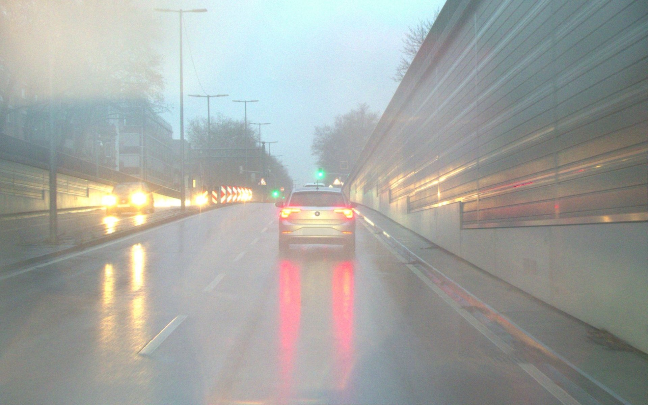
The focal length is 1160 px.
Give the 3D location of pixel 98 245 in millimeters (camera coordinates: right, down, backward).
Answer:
(-4960, 1034, -25665)

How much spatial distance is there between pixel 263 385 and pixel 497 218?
9290 mm

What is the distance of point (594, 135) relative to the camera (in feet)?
37.0

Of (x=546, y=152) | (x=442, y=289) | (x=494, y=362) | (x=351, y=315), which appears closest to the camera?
(x=494, y=362)

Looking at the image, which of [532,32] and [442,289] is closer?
[532,32]

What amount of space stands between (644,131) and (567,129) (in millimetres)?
3066

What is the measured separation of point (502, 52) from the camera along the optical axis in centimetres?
1717

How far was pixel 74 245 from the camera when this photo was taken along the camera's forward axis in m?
25.0

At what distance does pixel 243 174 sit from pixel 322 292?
52371 millimetres

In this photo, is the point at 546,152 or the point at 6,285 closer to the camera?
the point at 546,152

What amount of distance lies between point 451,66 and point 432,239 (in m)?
6.54

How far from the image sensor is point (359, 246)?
80.3 ft

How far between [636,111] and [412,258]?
1446 centimetres

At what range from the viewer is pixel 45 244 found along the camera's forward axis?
25009 millimetres

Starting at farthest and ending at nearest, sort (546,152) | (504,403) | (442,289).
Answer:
(442,289) > (546,152) > (504,403)

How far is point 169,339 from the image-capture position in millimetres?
11538

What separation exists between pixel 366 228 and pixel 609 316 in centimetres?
1401

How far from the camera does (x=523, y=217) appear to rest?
609 inches

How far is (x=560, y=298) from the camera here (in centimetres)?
1284

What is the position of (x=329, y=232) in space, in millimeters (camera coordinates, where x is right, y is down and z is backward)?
(152, 707, -24284)

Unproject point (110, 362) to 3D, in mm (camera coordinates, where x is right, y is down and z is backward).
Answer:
(-1854, 1434, -10143)

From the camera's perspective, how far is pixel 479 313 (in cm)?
1405

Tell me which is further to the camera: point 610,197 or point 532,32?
point 532,32
